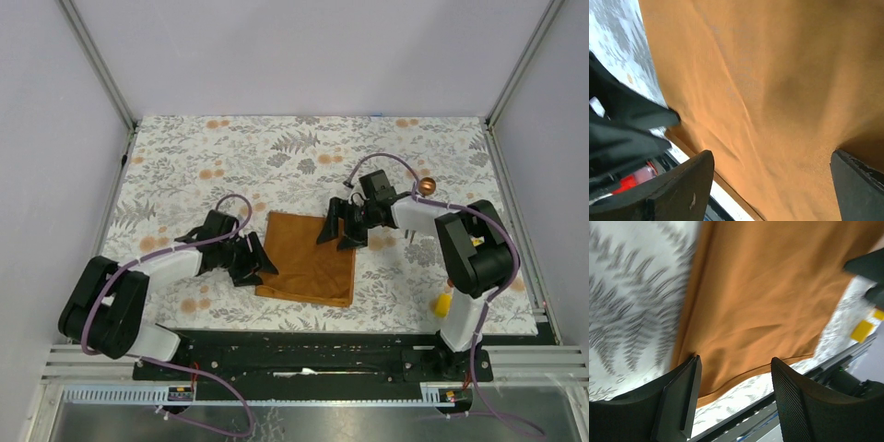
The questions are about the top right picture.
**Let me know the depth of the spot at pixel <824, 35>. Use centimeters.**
11.7 cm

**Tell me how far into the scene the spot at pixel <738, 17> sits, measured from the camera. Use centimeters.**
15.8 cm

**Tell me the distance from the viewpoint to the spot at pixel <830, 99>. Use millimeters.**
130 mm

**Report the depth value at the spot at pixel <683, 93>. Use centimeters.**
27.5 cm

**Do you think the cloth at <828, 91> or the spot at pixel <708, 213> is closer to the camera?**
The cloth at <828, 91>

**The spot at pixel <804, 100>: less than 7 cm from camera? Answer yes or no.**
No

